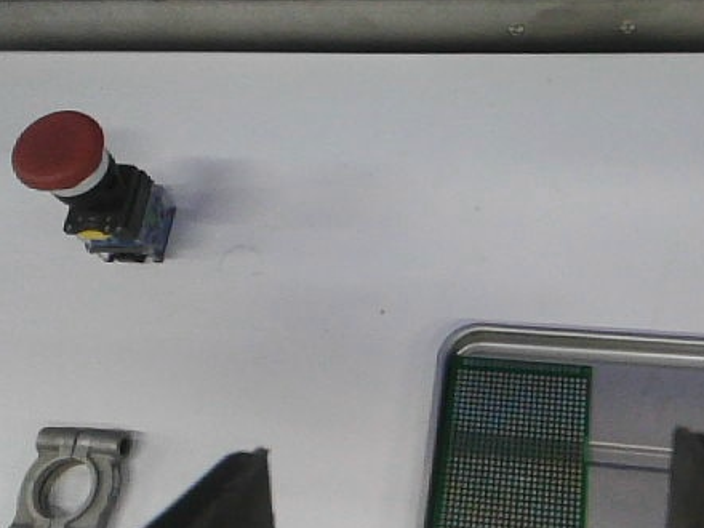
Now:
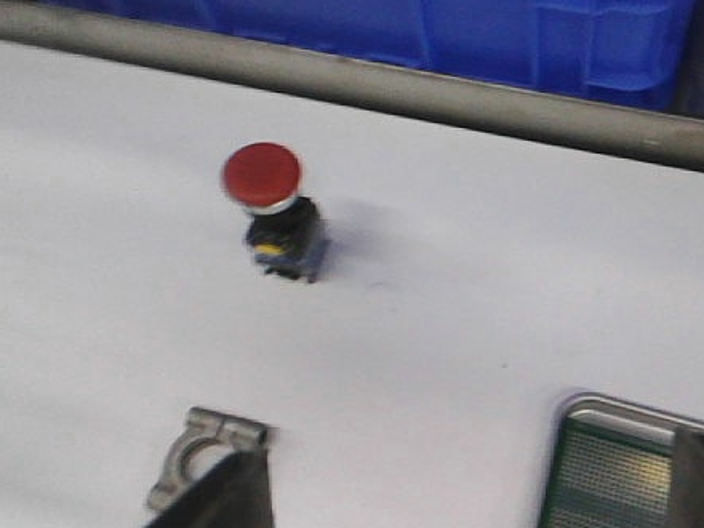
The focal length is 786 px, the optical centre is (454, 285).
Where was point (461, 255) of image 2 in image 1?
[321, 197]
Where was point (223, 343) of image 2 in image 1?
[71, 344]
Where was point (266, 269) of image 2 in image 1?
[105, 257]
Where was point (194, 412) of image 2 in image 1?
[44, 433]
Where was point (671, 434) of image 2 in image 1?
[567, 351]
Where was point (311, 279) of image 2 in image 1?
[157, 257]
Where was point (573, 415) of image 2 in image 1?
[461, 351]
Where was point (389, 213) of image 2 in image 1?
[237, 165]
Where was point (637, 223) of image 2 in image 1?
[510, 124]
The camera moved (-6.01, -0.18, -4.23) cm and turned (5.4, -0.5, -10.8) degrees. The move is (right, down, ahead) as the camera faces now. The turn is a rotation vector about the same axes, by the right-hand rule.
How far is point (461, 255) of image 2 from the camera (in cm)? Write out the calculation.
Same point in image 1: (321, 197)
Lens distortion: small
With the camera's turn undone = (321, 197) rotated by (-5.4, 0.5, 10.8) degrees = (341, 249)
Parallax in x = 341 - 461 = -120 px
Pixels from centre = 341 - 454 = -113 px
Depth = (focal length * move right - pixels from centre * move ahead) / parallax = (786 * (-6.01) - (-113) * (-4.23)) / (-120) = (-4723.86 - 477.99) / (-120) = -5201.85 / (-120) = 43.3 cm
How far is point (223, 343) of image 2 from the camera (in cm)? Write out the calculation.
Same point in image 1: (71, 344)
Lens distortion: small
With the camera's turn undone = (71, 344) rotated by (-5.4, 0.5, 10.8) degrees = (65, 346)
Parallax in x = 65 - 223 = -158 px
Pixels from centre = 65 - 454 = -389 px
Depth = (focal length * move right - pixels from centre * move ahead) / parallax = (786 * (-6.01) - (-389) * (-4.23)) / (-158) = (-4723.86 - 1645.47) / (-158) = -6369.33 / (-158) = 40.3 cm
